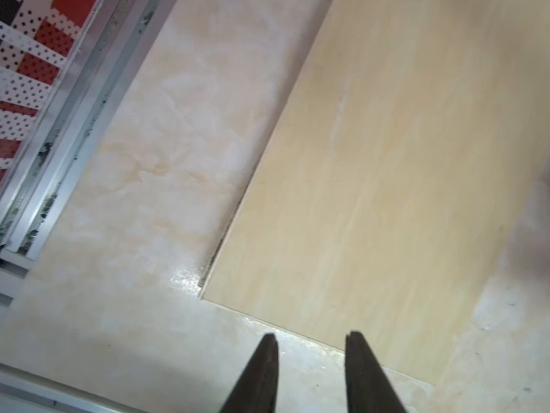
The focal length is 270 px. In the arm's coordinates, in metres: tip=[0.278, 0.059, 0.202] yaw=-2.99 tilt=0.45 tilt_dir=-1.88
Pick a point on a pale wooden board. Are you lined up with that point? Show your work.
Pale wooden board: at (446, 64)
Where the gripper would land: (274, 239)
Error right in the picture ≈ 0.185 m
Error up in the picture ≈ 0.169 m
Picture right, in the arm's axes = (cos(yaw), sin(yaw)) = (cos(-2.99), sin(-2.99)) = (-0.989, -0.151)
Picture up, in the arm's axes = (-sin(yaw), cos(yaw)) = (0.151, -0.989)
Move = error right × picture right + error up × picture up = 0.185 × (-0.989, -0.151) + 0.169 × (0.151, -0.989) = (-0.157, -0.195) m
Goal = tip + move = (0.278, 0.059) + (-0.157, -0.195) = (0.121, -0.136) m
Length of the move = √((-0.157)² + (-0.195)²) = 0.250 m
Lined up (within 0.02 m)? 0.250 ≥ 0.02, so no
